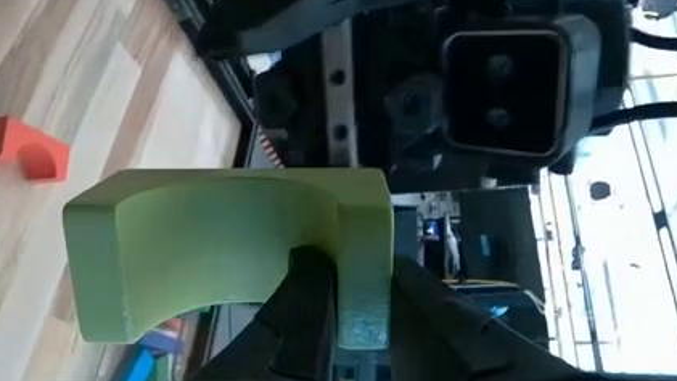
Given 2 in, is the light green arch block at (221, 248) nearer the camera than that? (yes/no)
No.
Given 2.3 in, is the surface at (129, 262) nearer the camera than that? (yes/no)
No.
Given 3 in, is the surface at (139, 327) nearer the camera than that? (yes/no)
No.
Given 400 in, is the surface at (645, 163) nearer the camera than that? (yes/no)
Yes.
